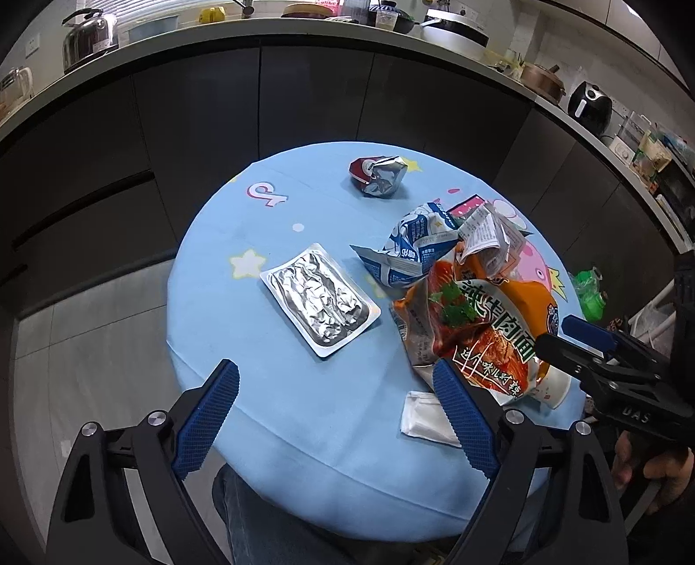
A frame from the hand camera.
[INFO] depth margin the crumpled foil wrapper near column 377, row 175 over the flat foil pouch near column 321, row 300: 10.6 cm
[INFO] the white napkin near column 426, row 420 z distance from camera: 18.8 cm
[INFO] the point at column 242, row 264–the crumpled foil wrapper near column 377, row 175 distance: 21.0 cm
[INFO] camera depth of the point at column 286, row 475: 15.3 cm
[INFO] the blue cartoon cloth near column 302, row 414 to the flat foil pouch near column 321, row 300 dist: 9.7 cm
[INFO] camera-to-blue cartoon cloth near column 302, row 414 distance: 18.3 cm
